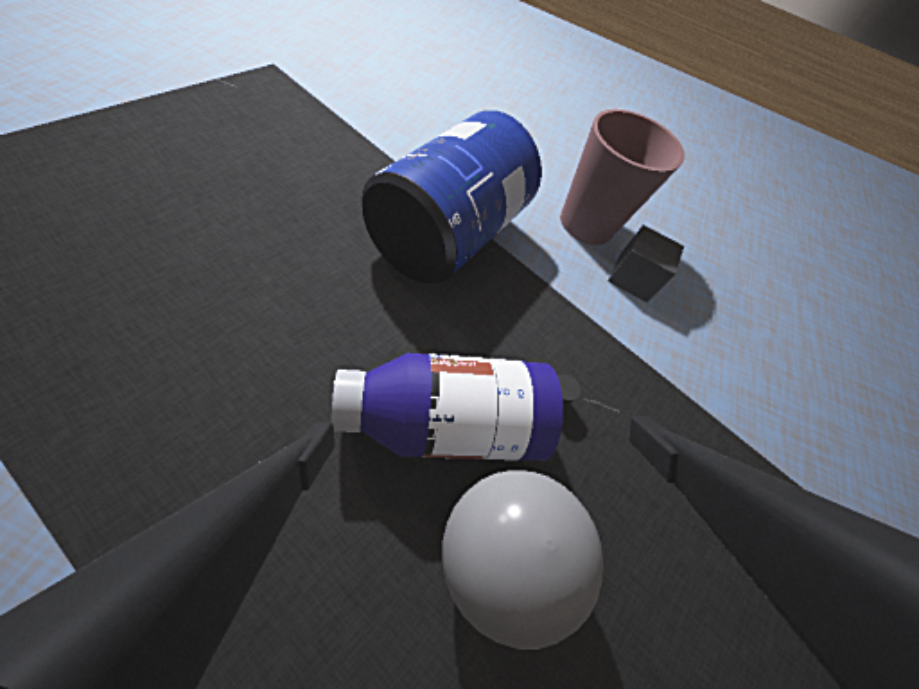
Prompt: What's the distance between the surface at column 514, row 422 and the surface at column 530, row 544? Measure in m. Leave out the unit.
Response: 0.056

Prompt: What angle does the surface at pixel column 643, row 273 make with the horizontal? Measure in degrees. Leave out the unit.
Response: 90

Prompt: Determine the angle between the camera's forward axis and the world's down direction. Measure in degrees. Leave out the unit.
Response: 33

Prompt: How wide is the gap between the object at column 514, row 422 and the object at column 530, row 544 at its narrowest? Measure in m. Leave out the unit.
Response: 0.009

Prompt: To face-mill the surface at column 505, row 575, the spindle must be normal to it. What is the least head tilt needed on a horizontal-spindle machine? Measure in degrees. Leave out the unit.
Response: 56

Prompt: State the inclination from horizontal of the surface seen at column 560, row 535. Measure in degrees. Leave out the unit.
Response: 10

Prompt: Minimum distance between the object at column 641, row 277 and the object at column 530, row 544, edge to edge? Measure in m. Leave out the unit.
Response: 0.181

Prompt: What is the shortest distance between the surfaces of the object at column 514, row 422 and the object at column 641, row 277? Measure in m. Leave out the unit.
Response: 0.125

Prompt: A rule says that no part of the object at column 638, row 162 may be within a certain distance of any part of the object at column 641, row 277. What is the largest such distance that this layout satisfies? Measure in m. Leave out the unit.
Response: 0.011

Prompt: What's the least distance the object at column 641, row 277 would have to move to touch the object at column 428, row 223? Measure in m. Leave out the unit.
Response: 0.079

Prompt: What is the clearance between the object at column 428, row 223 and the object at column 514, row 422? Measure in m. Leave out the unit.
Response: 0.058

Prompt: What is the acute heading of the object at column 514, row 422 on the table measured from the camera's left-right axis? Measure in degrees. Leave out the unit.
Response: 1

